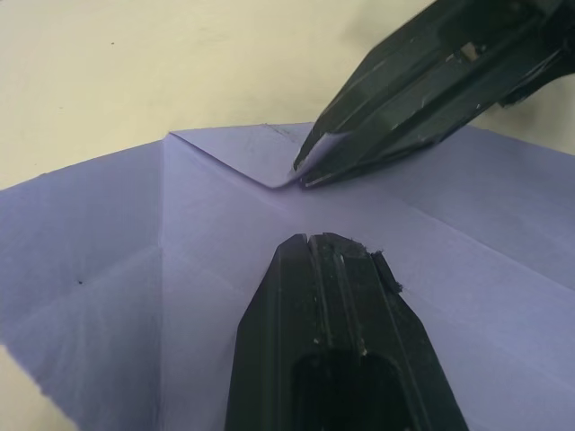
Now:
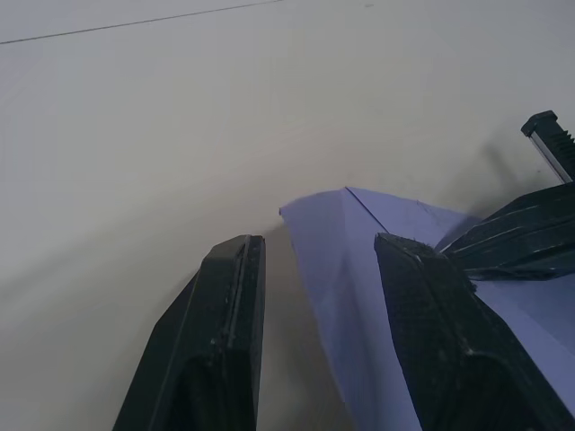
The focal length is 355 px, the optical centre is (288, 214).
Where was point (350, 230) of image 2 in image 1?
[208, 175]
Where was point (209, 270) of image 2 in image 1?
on the gripper
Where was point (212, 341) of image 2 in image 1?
on the gripper
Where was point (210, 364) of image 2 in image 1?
on the gripper
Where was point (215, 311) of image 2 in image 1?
on the gripper
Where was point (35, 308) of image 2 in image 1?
out of view
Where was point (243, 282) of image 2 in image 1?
on the gripper
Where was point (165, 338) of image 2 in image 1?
on the gripper
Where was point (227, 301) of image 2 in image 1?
on the gripper
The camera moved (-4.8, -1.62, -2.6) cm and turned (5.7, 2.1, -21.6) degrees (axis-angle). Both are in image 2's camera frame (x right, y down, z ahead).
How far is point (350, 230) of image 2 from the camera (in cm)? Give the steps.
In image 1: (208, 175)
Lens distortion: small
Corrected for the turn = (208, 175) rotated by (-5.7, -2.1, 21.6) degrees = (209, 180)
Disparity in x = 209 - 350 = -141 px
Pixels from centre = 209 - 288 = -79 px
Depth = (focal length * move right - pixels from centre * move ahead) / disparity = (355 * (-4.8) - (-79) * (-2.6)) / (-141) = (-1704 - 205.4) / (-141) = -1909.4 / (-141) = 13.5 cm
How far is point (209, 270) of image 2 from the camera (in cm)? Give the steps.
In image 1: it moves with the camera, so can't triangulate
Depth: about 7.0 cm
